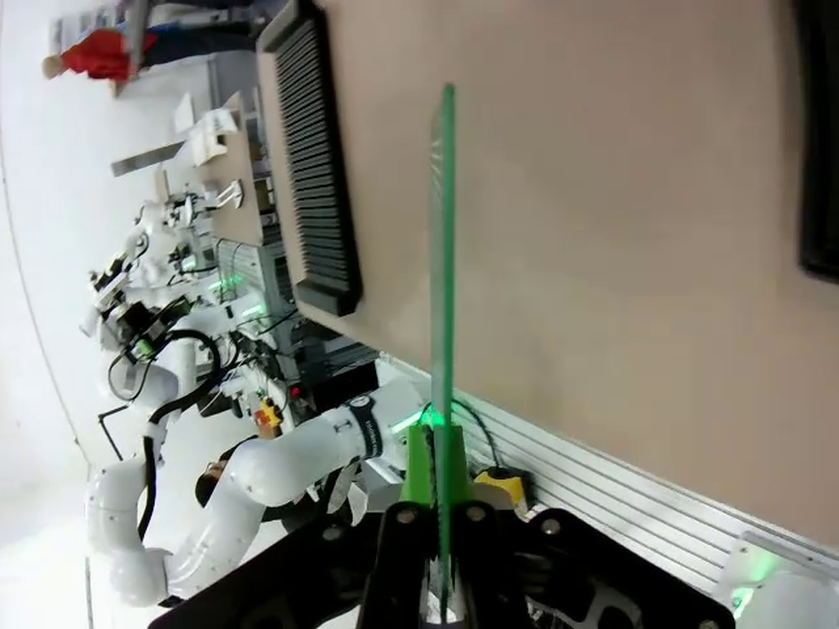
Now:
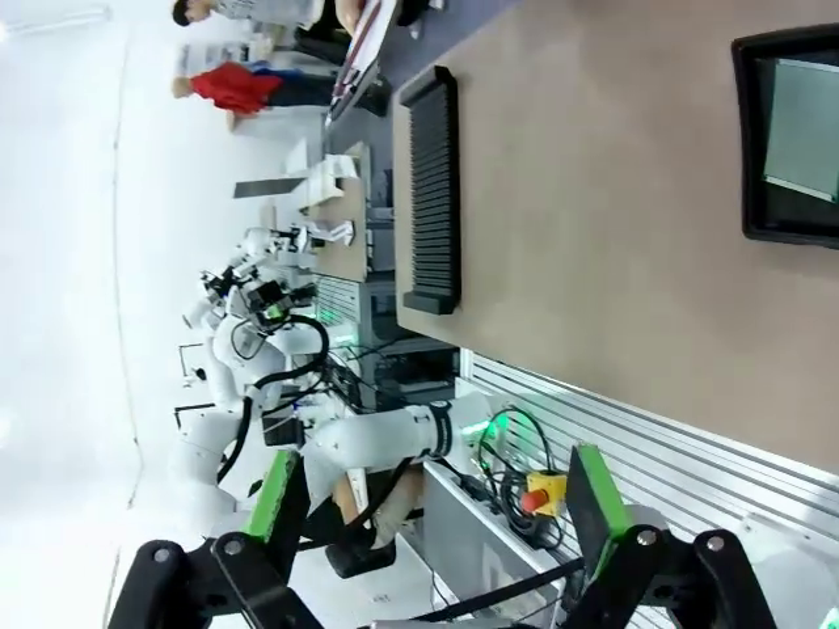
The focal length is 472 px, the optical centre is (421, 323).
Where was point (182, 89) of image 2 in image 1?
[53, 69]
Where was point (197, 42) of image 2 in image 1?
[69, 13]
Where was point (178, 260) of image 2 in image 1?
[80, 244]
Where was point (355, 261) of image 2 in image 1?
[250, 222]
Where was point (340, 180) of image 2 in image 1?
[221, 136]
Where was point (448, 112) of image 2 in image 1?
[318, 54]
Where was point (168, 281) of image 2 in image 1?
[73, 268]
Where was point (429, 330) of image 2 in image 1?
[333, 324]
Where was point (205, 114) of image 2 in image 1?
[82, 89]
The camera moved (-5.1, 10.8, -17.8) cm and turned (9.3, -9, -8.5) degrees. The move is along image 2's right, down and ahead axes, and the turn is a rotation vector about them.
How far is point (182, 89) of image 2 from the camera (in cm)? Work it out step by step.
Match in image 1: (53, 69)
Lens distortion: too large to triangulate
Estimated depth ~ 271.4 cm
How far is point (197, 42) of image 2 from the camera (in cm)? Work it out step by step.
Match in image 1: (69, 13)
Lens distortion: too large to triangulate
Estimated depth ~ 389.9 cm
